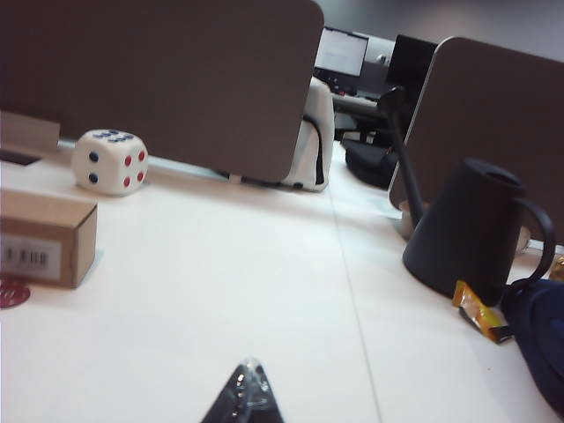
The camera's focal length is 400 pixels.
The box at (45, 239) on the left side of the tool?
yes
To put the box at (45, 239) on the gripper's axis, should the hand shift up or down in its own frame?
down
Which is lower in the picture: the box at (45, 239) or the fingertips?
the fingertips
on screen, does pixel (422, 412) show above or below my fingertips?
below
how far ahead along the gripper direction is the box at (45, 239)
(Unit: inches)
9.3 inches
